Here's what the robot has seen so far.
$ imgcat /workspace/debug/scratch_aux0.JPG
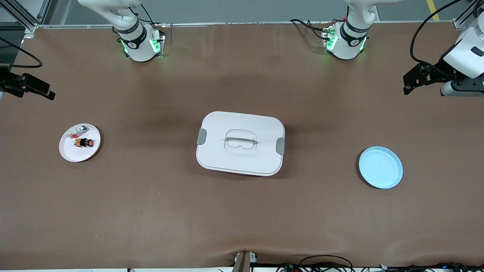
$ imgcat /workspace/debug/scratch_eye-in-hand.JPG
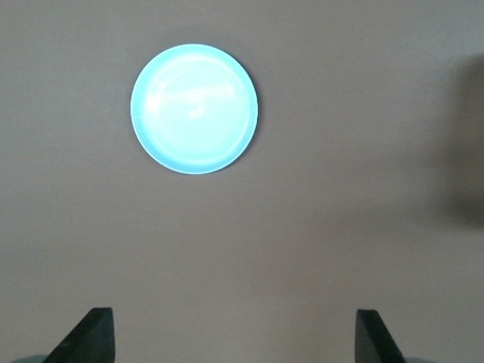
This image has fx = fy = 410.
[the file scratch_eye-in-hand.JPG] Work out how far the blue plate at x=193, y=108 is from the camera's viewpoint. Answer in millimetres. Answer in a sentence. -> The blue plate at x=193, y=108 has a depth from the camera of 604 mm.
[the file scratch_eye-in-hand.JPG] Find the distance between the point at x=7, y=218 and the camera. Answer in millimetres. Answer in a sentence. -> The distance from the camera to the point at x=7, y=218 comes out to 664 mm.
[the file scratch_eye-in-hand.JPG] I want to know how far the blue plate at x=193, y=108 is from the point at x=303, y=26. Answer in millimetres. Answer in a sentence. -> As the crow flies, the blue plate at x=193, y=108 to the point at x=303, y=26 is 195 mm.
